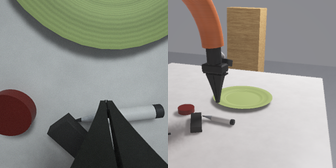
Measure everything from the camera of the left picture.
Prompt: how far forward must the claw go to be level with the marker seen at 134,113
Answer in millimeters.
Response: 34 mm from the fingertips.

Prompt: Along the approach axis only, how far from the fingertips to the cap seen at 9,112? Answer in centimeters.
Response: Around 2.5 cm forward.

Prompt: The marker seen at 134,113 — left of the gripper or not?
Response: No.

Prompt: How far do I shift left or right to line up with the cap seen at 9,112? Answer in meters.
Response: 0.113 m left, more or less.

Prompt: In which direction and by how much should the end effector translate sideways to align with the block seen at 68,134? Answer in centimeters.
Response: That's 4.5 cm left.

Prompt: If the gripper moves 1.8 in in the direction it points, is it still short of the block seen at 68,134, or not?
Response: No.

